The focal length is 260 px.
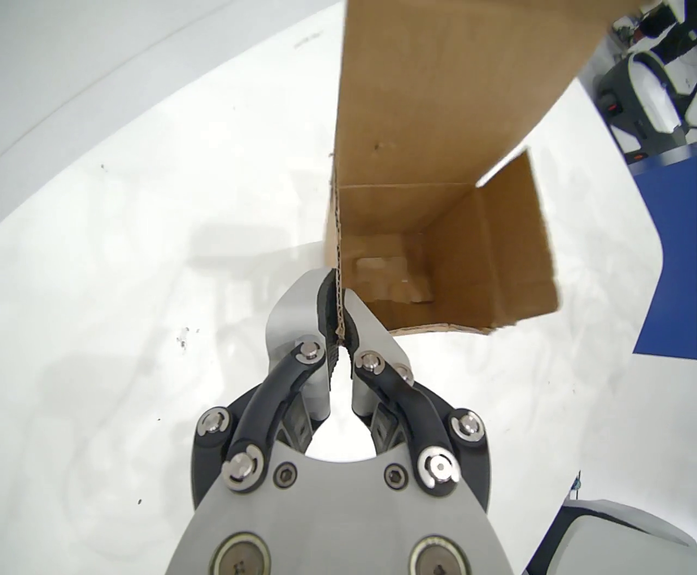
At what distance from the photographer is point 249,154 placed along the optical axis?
0.198m

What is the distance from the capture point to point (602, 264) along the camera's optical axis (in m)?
0.341

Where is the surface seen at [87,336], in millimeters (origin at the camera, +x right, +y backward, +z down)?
(-164, -160, 28)

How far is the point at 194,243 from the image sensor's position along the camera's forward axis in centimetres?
18.4

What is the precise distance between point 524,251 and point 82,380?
27.9cm

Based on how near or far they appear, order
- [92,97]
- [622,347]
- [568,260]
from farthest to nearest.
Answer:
[622,347]
[568,260]
[92,97]

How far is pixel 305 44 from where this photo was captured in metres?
0.215

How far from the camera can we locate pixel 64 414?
0.504 ft

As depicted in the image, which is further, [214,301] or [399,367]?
[214,301]

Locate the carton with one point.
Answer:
(441, 216)

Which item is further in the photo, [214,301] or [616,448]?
[616,448]

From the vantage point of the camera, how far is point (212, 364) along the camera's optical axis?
0.184 m

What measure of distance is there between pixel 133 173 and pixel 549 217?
1.386 feet

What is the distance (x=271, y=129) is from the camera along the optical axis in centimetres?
20.4

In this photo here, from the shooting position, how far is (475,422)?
7.1 centimetres

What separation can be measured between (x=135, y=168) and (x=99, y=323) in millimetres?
108

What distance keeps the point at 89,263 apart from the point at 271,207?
128 millimetres

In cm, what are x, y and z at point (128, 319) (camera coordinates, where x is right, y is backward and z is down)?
(-14.1, -16.9, 1.7)
